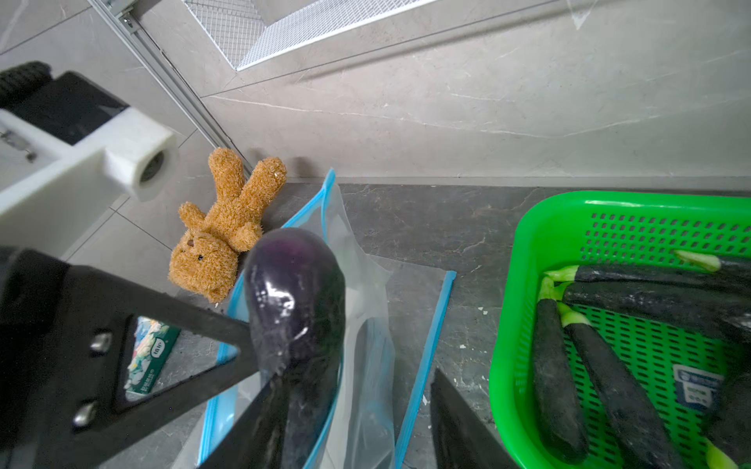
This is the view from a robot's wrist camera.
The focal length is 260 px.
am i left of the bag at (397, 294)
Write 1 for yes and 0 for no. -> 1
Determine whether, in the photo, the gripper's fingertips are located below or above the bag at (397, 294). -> below
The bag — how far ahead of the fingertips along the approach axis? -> approximately 0.26 m
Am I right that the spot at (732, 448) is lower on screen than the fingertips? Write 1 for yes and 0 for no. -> 1
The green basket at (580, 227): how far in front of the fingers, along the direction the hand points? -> approximately 0.21 m
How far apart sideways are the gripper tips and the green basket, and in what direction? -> right: 0.24 m
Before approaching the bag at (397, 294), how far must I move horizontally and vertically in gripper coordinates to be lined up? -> right: 0.05 m, down: 0.17 m
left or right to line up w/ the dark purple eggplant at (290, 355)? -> left
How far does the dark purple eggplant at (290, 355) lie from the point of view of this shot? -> approximately 0.10 m
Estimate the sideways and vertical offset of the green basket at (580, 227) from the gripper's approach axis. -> right: 0.24 m, down: 0.04 m
